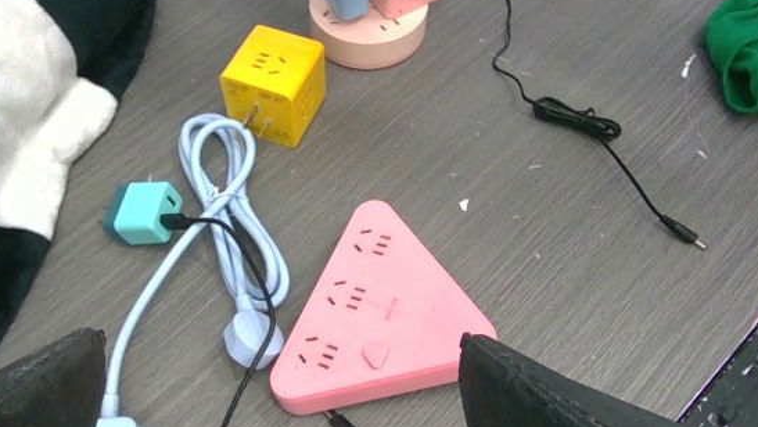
Moving straight along its axis, the tool tip reaches the level of the pink triangular power strip after 5.0 in.
Moving straight along its axis, the tool tip reaches the level of the yellow cube socket after 11.8 in.
Moving straight along its axis, the tool tip reaches the level of the teal adapter at (146, 198) after 9.0 in.
To line the gripper up with the teal adapter at (146, 198), it needs to move 3.9 in left.
